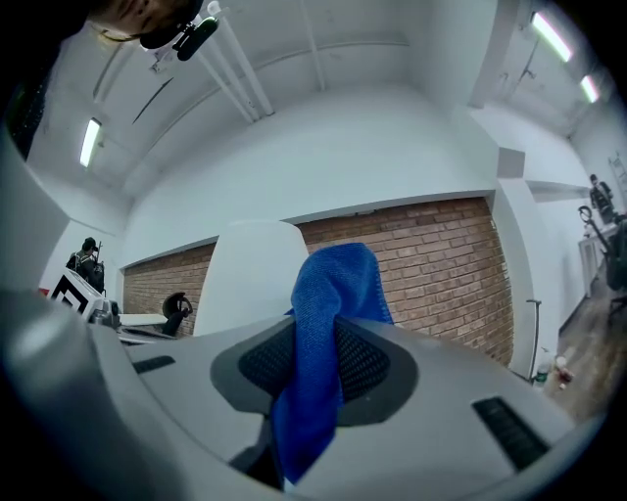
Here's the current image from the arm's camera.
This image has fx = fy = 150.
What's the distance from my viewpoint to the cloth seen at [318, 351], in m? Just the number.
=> 0.092
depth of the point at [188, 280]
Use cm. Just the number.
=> 114.7
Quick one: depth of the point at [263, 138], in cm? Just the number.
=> 121.1
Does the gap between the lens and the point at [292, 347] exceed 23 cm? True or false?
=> False.
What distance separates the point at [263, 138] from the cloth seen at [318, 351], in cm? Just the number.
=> 165.4
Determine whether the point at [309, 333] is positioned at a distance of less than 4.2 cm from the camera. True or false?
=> False.
